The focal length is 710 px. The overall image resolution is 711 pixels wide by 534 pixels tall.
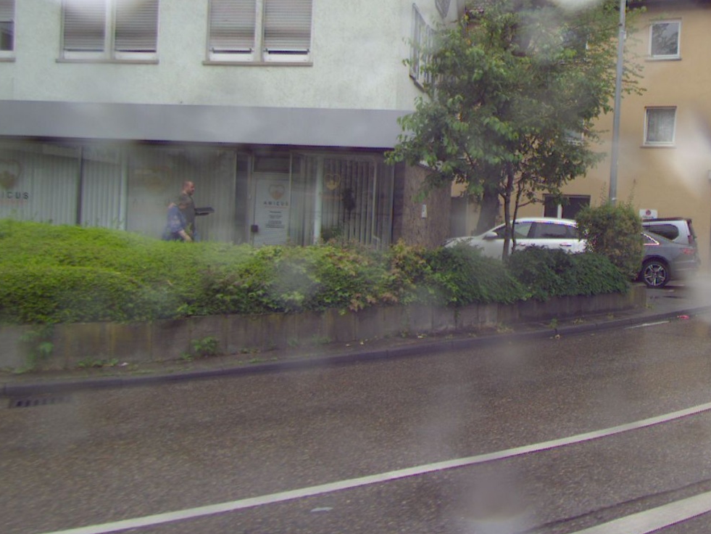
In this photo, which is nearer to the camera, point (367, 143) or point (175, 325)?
point (175, 325)

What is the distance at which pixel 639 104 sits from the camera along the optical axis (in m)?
23.1

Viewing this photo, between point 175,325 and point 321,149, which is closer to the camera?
point 175,325

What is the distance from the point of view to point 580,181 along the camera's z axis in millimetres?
24259

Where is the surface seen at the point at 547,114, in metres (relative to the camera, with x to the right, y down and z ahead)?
(3.09, -2.34, 11.12)

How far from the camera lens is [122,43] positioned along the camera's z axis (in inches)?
598

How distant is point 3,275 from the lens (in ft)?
25.3

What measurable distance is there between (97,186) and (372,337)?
884 cm

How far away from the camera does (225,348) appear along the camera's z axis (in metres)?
8.48

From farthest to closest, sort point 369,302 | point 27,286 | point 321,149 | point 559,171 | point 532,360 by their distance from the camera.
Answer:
point 321,149 → point 559,171 → point 532,360 → point 369,302 → point 27,286

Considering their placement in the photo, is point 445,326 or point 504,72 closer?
point 445,326

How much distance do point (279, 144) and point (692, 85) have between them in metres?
14.9

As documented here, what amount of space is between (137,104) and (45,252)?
654cm

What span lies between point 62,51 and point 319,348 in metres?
10.1

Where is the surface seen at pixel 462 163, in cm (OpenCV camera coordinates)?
(160, -146, 1037)

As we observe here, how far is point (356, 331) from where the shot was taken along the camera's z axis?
9.12 meters

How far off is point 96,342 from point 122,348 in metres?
0.27

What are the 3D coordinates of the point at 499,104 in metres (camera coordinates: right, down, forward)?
(2.23, -2.42, 10.79)

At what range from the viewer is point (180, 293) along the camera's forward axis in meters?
8.39

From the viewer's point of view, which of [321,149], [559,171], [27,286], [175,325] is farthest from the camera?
[321,149]

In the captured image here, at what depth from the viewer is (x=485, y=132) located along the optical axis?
10.2 metres

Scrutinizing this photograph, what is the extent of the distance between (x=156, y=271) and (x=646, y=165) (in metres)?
19.2

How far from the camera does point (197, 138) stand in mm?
14824
